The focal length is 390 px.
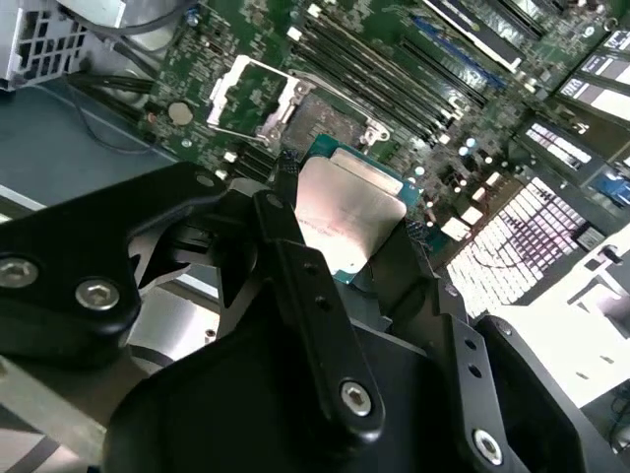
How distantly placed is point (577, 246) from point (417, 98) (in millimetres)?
168

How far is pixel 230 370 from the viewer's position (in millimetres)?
65

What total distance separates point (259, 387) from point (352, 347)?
0.060 feet

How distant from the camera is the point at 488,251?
32.6 centimetres

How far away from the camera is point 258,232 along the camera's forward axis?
0.098m

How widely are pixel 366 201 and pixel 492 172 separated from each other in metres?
0.253

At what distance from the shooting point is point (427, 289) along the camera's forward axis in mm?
119

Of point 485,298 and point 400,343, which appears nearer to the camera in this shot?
point 400,343

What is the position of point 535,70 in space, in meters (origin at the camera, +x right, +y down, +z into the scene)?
(0.179, -0.133, 0.312)

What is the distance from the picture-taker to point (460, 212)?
14.11 inches

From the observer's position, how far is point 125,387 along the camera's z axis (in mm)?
61

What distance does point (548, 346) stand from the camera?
1.649ft

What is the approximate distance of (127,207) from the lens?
0.083 metres

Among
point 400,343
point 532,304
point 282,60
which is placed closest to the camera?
point 400,343

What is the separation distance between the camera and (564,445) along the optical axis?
8.0cm

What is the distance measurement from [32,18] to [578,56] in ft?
1.296

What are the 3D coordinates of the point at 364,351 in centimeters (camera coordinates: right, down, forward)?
(1.1, 2.4, 8.2)

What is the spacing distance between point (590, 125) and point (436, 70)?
11.8cm

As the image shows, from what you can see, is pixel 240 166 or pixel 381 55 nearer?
pixel 381 55

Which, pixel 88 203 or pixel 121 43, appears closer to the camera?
pixel 88 203

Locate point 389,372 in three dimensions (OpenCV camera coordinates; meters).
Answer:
(0.015, 0.028, 0.079)

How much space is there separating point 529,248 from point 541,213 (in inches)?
1.22

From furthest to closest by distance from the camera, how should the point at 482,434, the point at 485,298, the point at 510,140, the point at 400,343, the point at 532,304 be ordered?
the point at 510,140, the point at 485,298, the point at 532,304, the point at 400,343, the point at 482,434
